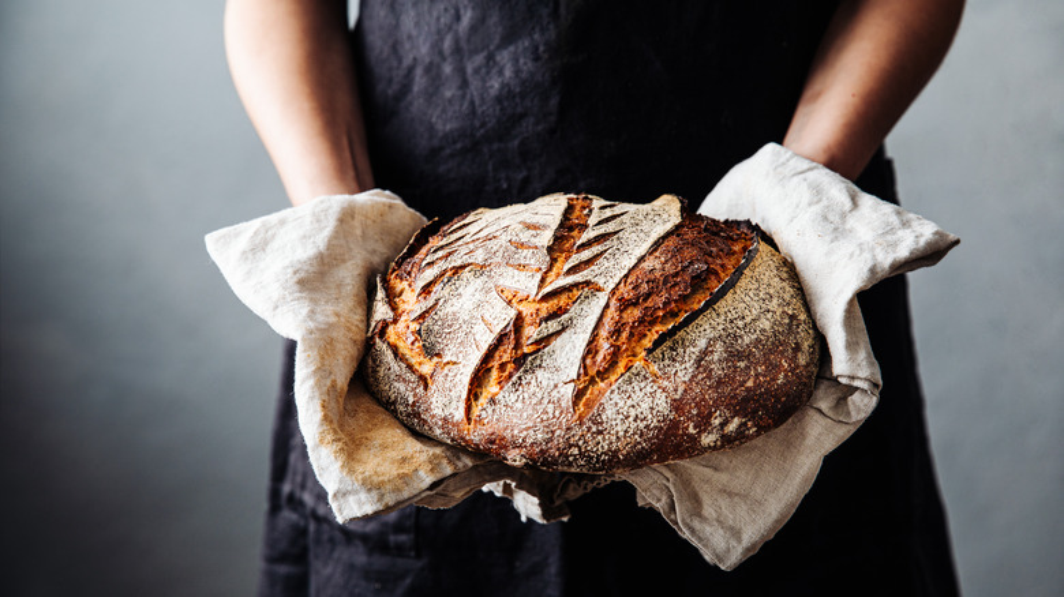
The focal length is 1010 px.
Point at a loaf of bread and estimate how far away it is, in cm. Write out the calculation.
Pixel: (591, 333)
Edge pixels: (370, 333), (816, 337)
Apparent size = √((816 - 370)² + (337 - 333)²) = 446 px
Real size ≈ 27.0 cm
Depth = focal length × real size / apparent size = 1010 × 27.0 / 446 = 61.1 cm
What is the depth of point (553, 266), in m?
0.632
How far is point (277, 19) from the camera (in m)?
0.882
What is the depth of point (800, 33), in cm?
84.5
